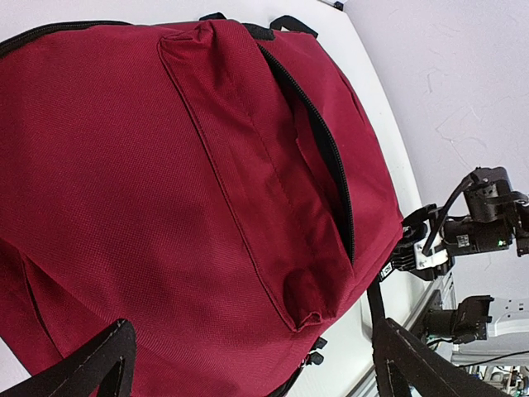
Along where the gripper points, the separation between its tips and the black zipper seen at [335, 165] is 113 mm.
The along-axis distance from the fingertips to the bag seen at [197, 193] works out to 84 mm.
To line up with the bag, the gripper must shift left.
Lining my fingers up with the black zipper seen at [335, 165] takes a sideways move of 52 mm right.
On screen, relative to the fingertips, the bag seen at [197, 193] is higher.
